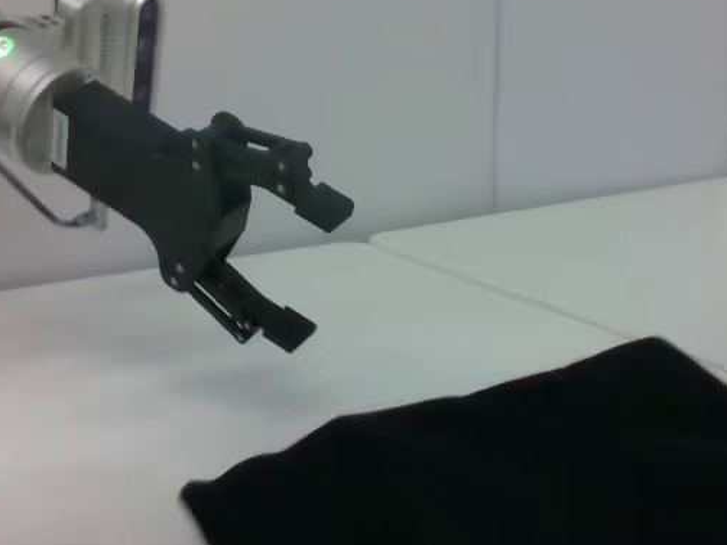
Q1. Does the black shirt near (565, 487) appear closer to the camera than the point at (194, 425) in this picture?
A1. yes

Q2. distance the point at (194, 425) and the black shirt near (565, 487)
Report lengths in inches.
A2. around 7.8 inches

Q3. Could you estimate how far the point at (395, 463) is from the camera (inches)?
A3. around 16.4 inches

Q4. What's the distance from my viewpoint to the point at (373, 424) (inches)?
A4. around 18.1 inches

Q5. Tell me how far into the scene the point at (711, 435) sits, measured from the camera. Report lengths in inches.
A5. around 17.2 inches

